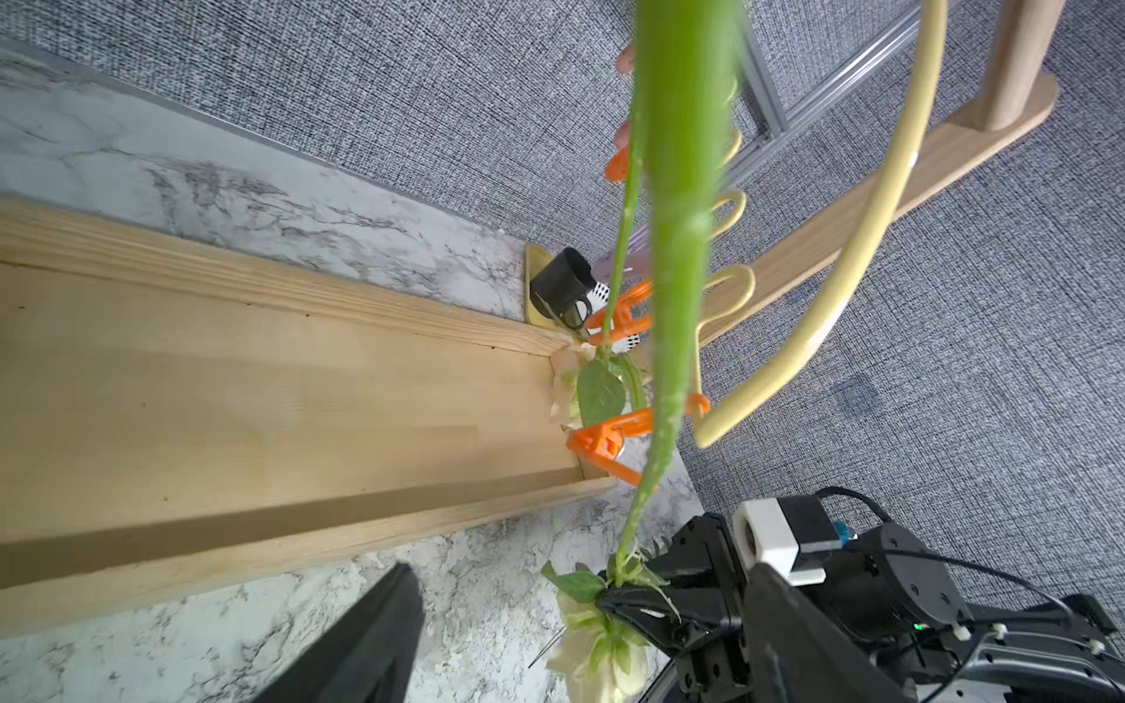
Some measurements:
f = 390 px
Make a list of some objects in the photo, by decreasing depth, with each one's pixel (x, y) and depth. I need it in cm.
black mug: [559, 292], 65.7 cm
wooden tray: [179, 417], 28.7 cm

